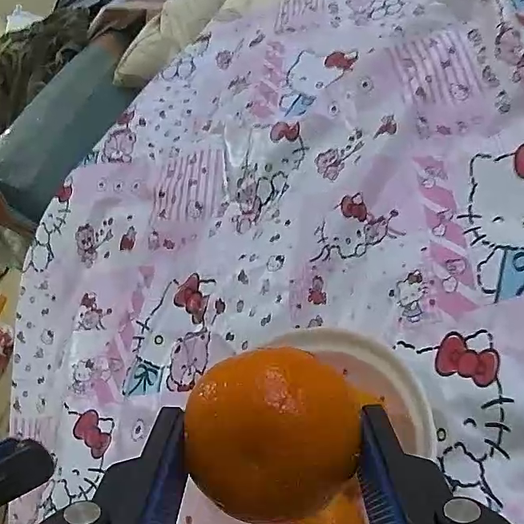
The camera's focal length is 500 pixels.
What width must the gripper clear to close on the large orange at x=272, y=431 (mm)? 40 mm or so.
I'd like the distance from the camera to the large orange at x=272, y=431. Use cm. Somewhere near 10.3 cm.
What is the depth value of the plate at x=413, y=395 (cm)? It's roughly 27.0 cm from the lens.
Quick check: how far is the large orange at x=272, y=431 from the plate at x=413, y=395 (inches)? It comes to 7.4 in.
